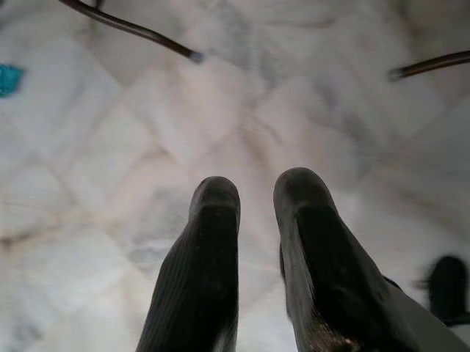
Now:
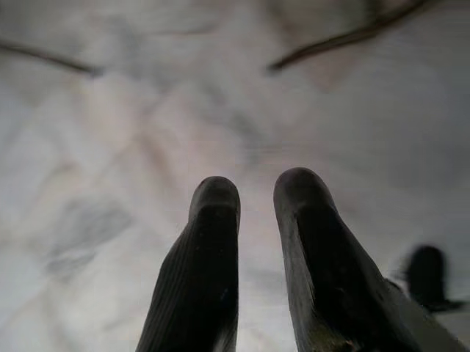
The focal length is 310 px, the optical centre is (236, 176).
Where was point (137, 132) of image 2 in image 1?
[238, 125]
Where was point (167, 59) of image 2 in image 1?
[277, 51]
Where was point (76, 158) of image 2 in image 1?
[169, 145]
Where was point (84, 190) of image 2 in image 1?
[174, 180]
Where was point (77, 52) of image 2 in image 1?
[178, 35]
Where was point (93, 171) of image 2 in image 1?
[186, 161]
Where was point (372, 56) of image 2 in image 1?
out of view
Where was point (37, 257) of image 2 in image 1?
[117, 245]
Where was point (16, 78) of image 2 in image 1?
[111, 56]
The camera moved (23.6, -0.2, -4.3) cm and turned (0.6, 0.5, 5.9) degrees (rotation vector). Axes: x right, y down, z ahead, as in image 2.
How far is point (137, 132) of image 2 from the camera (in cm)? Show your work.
Same point in image 1: (238, 125)
Lens distortion: small
Without the rotation = (238, 125) rotated by (-0.6, -0.5, -5.9) degrees = (230, 129)
Disparity in x = 230 - 137 = 93 px
Pixels from centre = 230 - 236 = -6 px
Depth = (focal length × move right - pixels from centre × move ahead) / disparity = (310 × 23.6 - (-6) × (-4.3)) / 93 = (7316 - 25.8) / 93 = 7290.2 / 93 = 78.4 cm
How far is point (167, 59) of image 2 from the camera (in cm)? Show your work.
Same point in image 1: (277, 51)
Lens distortion: small
Without the rotation = (277, 51) rotated by (-0.6, -0.5, -5.9) degrees = (261, 51)
Disparity in x = 261 - 167 = 94 px
Pixels from centre = 261 - 236 = 25 px
Depth = (focal length × move right - pixels from centre × move ahead) / disparity = (310 × 23.6 - 25 × (-4.3)) / 94 = (7316 - (-107.5)) / 94 = 7423.5 / 94 = 79.0 cm
